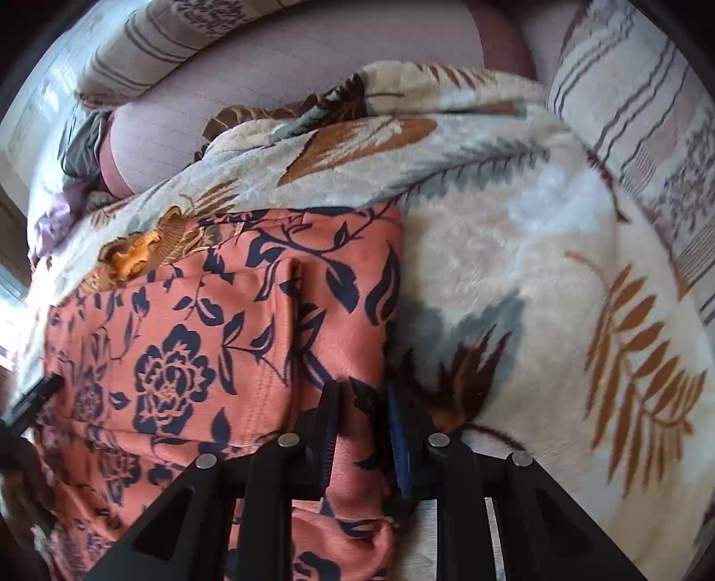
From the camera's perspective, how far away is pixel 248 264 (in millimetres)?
155

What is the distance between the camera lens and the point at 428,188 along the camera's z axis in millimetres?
184

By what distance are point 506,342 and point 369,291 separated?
73 mm

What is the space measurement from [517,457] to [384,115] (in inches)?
12.74

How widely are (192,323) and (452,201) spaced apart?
19.1 cm

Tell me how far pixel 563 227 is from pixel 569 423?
0.386 ft

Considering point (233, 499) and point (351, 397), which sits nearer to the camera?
point (233, 499)

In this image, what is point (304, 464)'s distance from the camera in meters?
0.071

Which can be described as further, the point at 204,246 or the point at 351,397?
the point at 204,246

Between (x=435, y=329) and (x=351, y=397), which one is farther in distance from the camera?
(x=435, y=329)

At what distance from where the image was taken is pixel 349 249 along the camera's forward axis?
0.482 feet

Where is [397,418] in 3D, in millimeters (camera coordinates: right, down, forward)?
(12, 37, 93)

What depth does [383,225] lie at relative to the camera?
0.151 m

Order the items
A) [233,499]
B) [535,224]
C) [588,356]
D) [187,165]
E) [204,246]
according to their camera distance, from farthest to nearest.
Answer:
1. [187,165]
2. [204,246]
3. [535,224]
4. [588,356]
5. [233,499]

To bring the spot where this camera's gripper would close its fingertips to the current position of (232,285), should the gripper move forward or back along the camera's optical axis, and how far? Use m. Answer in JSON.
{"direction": "forward", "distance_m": 0.023}

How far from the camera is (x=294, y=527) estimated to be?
0.327 feet

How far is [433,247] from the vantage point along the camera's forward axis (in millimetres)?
159

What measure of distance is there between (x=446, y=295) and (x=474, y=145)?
16.9cm

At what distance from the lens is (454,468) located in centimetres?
6.4

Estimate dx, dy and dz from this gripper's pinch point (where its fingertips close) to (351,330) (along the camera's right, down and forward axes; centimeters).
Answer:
(-0.7, -2.9, 0.1)

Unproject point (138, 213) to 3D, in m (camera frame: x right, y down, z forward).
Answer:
(-0.326, -0.147, 0.279)

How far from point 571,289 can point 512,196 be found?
0.292 feet

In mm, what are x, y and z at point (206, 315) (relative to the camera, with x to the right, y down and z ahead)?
(-96, 0, 150)

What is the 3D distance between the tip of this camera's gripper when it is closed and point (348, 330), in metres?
0.030

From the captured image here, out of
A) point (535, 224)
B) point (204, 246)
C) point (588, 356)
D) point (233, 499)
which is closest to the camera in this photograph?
point (233, 499)

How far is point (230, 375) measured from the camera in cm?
13.5

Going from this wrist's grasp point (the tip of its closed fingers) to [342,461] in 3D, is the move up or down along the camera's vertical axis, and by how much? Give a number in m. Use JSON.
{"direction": "down", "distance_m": 0.025}
